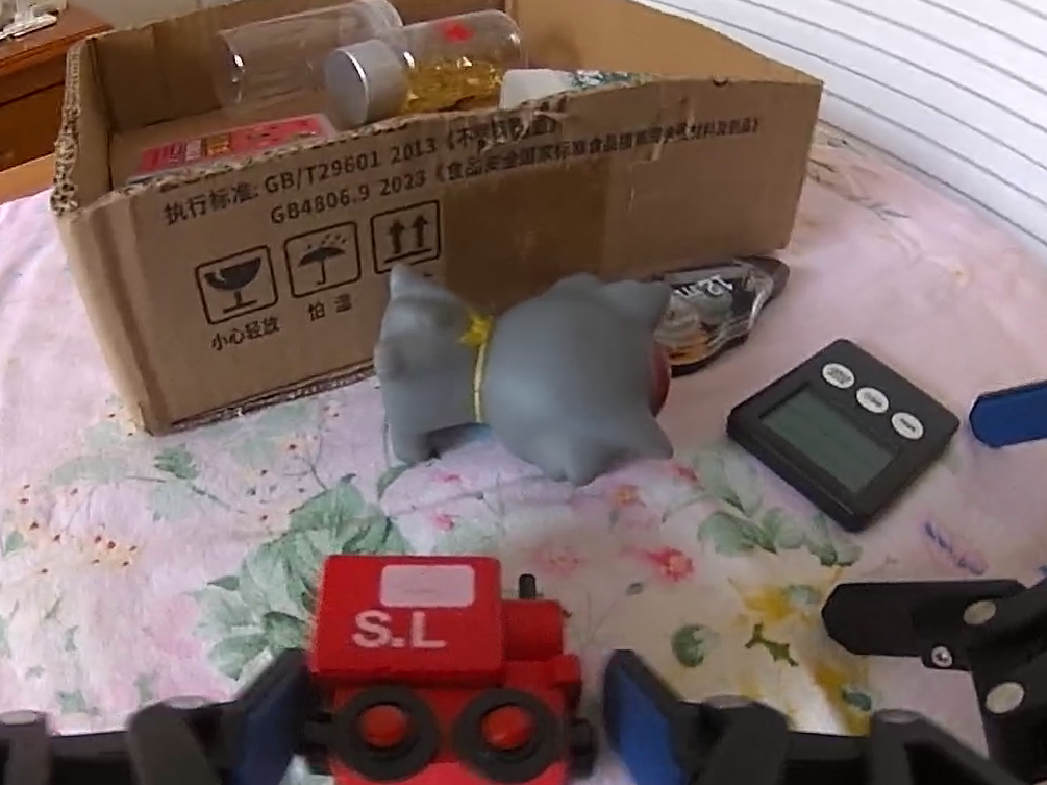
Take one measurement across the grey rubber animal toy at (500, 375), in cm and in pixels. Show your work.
Real size ≈ 7.2 cm
Edges: (376, 371), (667, 382)
Size in pixels = √((667 - 376)² + (382 - 371)²) = 291 px
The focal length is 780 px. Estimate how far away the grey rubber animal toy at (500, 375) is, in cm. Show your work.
Depth = focal length · real size / size in pixels = 780 · 7.2 / 291 = 19.3 cm
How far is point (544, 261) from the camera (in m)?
0.231
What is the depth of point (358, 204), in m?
0.191
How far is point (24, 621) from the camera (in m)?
0.172
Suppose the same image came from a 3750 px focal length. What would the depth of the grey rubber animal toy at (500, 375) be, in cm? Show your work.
Depth = focal length · real size / size in pixels = 3750 · 7.2 / 291 = 92.8 cm
